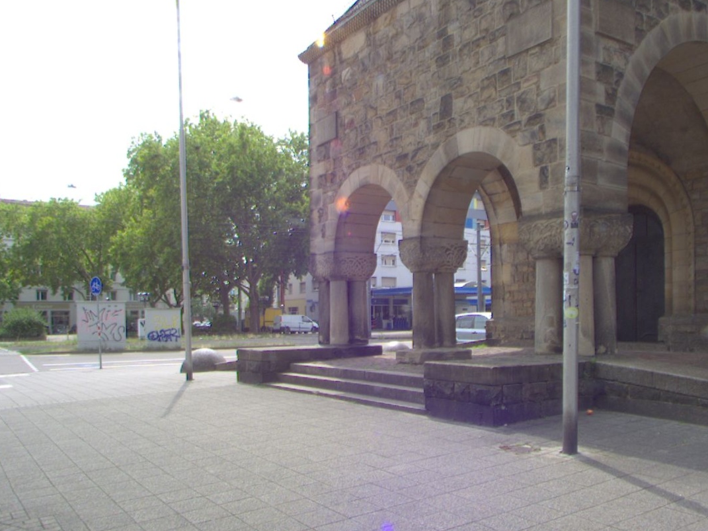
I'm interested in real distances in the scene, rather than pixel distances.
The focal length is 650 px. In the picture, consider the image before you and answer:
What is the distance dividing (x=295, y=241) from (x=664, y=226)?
47.1m

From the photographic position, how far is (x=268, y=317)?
70.7 m

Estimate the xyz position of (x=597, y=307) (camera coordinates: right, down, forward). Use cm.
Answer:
(328, 55, 872)

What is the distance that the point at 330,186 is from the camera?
13.6m

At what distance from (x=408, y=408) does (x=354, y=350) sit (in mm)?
4911

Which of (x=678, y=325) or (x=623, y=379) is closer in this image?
(x=623, y=379)

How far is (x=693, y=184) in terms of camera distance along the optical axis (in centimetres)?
1266

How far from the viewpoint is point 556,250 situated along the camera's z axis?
344 inches

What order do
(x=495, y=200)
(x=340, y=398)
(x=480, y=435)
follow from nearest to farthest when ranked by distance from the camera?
(x=480, y=435) < (x=340, y=398) < (x=495, y=200)

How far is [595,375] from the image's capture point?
809 centimetres

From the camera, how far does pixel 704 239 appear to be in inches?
488

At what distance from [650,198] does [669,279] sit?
5.62ft

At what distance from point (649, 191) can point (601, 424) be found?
26.9 ft

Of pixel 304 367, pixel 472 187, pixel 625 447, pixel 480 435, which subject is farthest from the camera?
pixel 304 367

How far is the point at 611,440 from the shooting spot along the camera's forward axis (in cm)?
640

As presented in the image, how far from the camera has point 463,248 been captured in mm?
11486

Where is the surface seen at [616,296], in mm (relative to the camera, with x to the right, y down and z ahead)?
(3535, 407, 8733)

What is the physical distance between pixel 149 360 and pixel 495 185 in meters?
15.1

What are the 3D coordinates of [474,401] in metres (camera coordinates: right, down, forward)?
(1.39, 1.50, 7.37)

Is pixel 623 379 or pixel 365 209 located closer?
pixel 623 379

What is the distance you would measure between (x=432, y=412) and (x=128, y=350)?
2368 cm

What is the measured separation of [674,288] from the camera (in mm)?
13234

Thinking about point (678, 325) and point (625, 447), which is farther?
point (678, 325)
